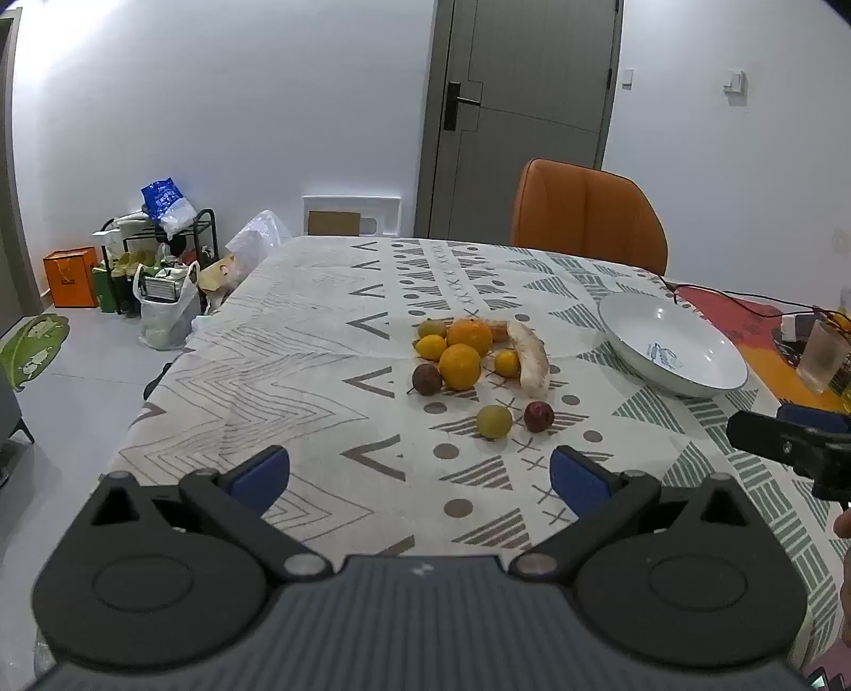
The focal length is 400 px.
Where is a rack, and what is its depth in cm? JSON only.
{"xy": [205, 219], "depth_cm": 162.3}
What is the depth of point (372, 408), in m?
0.303
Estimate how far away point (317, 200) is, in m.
1.649
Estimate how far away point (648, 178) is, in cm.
130.2
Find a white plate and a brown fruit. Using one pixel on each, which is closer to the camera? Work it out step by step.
White plate: at (672, 346), depth ≈ 42.6 cm
Brown fruit: at (426, 380), depth ≈ 31.5 cm
Comparison: 31.5 < 42.6
Answer: brown fruit
